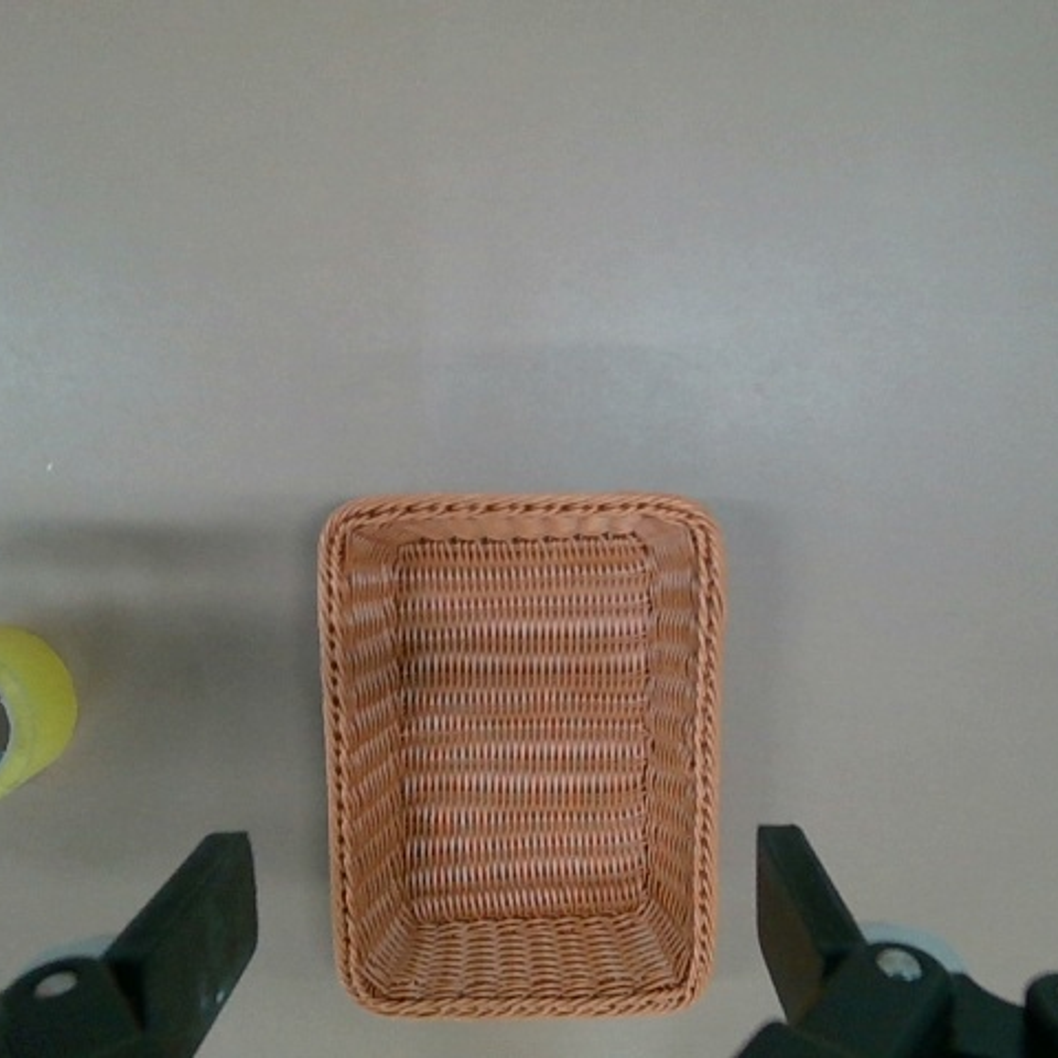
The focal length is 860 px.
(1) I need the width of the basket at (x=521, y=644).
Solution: Approximately 0.238 metres.
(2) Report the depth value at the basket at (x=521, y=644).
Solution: About 0.571 metres from the camera.
